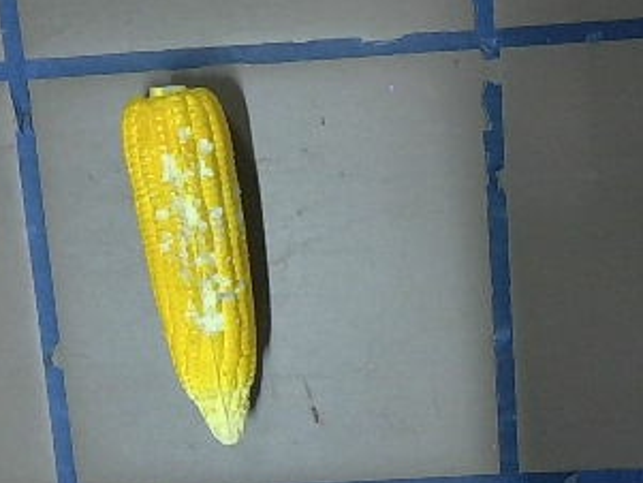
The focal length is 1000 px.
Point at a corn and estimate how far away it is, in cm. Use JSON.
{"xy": [178, 152], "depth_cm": 46.0}
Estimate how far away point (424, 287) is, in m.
0.52
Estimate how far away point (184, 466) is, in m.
0.54
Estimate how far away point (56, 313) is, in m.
0.53
